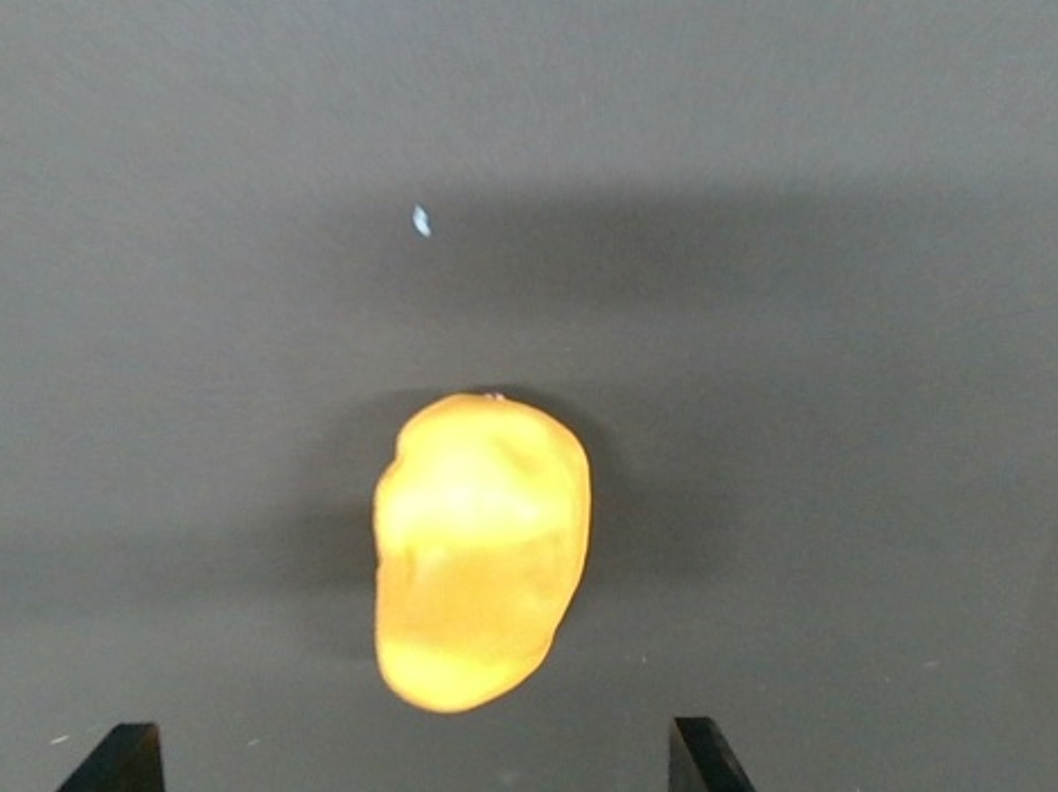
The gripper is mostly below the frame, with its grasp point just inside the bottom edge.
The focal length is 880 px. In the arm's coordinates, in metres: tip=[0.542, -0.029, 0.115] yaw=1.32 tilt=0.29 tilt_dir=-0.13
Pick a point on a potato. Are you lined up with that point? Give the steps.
Potato: at (481, 551)
Where the gripper would land: (423, 598)
Offset right in the picture ≈ 0.015 m
Offset up in the picture ≈ 0.013 m
Picture right, in the arm's axes = (cos(yaw), sin(yaw)) = (cos(1.32), sin(1.32)) = (0.248, 0.969)
Picture up, in the arm's axes = (-sin(yaw), cos(yaw)) = (-0.969, 0.248)
Move = offset right × picture right + offset up × picture up = 0.015 × (0.248, 0.969) + 0.013 × (-0.969, 0.248) = (-0.009, 0.018) m
New position = tip + move = (0.542, -0.029) + (-0.009, 0.018) = (0.533, -0.011) m
Length of the move = √((-0.009)² + 0.018²) = 0.02012 m
Lined up (within 0.02 m)? 0.02012 ≥ 0.02, so no
